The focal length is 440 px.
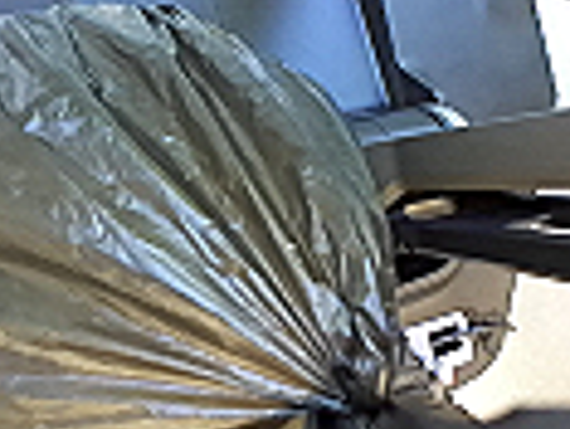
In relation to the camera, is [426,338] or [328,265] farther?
[426,338]

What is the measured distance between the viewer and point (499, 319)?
1.781 ft

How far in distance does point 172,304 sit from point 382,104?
1.503ft

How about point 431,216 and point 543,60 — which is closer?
point 431,216

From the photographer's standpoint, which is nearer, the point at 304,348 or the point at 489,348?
the point at 304,348

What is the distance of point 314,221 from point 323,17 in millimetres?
461

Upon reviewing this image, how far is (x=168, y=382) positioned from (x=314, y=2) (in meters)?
0.512

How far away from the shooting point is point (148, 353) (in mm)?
119

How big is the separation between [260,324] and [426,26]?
51.3cm

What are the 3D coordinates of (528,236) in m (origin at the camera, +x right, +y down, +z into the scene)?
(0.117, 0.011, 0.217)

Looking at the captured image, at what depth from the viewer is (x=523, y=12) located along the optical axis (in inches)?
22.80

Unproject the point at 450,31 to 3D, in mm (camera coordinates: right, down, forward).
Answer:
(200, -221, 540)

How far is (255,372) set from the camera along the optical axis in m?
0.117

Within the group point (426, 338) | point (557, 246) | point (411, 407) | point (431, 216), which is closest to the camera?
point (411, 407)

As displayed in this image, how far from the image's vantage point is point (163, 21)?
17.3 cm

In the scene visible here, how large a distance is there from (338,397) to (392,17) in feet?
1.637

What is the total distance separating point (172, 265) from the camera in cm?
12.2

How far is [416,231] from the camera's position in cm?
27.6

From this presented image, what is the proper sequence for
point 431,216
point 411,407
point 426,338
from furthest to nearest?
point 426,338 → point 431,216 → point 411,407

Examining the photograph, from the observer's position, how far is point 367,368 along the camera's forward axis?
11.9cm

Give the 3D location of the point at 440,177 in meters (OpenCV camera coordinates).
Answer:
(0.083, -0.020, 0.240)

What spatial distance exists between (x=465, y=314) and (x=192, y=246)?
0.474 m

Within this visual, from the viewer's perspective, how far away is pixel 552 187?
0.187 m
